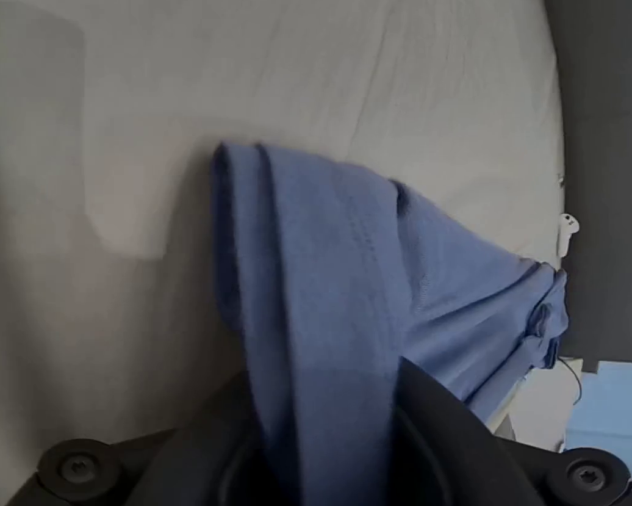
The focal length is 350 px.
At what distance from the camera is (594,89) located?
0.794m

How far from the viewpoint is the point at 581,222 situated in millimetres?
830

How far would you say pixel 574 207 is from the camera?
0.848 m

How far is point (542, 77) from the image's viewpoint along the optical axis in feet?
1.986

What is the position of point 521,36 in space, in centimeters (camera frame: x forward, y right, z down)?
(44.9, 36.3, -36.2)

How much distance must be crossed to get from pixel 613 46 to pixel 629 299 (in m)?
0.845

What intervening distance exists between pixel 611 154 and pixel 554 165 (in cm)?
30.5

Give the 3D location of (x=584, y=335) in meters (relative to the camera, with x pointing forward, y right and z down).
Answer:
(0.790, 0.745, 0.279)

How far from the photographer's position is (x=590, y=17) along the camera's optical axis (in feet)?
2.553

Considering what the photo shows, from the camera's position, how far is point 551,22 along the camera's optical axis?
0.893m

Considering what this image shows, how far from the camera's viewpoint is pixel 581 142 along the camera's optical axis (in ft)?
2.730

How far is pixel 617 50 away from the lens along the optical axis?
0.722 meters

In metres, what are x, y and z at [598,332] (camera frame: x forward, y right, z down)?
(0.760, 0.775, 0.273)

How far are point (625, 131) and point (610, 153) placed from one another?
0.090 meters

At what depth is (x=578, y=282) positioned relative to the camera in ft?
2.695

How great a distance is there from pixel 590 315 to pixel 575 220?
28.4 centimetres
